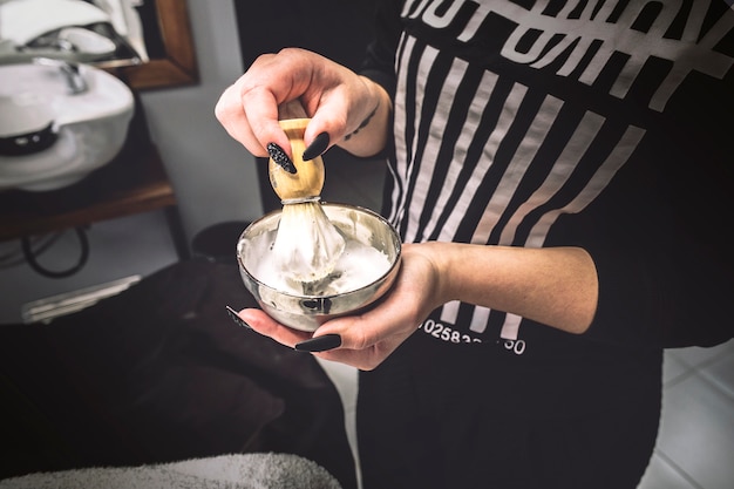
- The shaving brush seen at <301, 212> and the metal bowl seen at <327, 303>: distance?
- Approximately 0.060 m.
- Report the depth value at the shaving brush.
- Approximately 0.418 m.
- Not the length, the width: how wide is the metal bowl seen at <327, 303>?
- Approximately 0.102 m.
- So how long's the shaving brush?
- Approximately 0.105 m.
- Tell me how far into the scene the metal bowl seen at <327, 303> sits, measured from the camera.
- Approximately 0.402 m.
